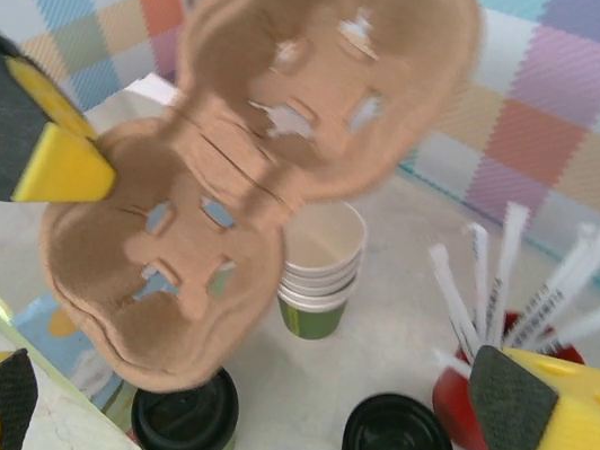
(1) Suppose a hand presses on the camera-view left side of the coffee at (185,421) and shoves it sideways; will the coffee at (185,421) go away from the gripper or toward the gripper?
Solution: Toward the gripper.
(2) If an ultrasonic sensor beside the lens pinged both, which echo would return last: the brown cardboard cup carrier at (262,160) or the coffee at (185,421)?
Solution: The coffee.
